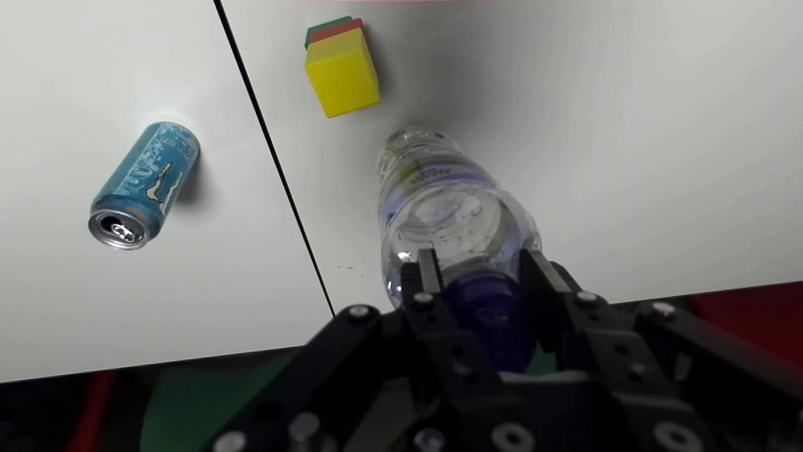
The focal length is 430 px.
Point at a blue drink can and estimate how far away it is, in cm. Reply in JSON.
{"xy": [147, 179], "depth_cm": 44.5}
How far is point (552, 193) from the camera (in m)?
0.650
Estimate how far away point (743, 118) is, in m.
0.580
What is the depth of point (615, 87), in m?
0.538
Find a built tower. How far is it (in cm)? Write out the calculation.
Position in the image: (343, 78)
Opposite edges: (308, 75), (371, 58)
Span in pixels = √((371 − 308)² + (75 − 58)²) = 65 px
Actual span ≈ 5.4 cm
Depth = focal length × actual span / span in pixels = 430 × 5.4 / 65 = 35.7 cm
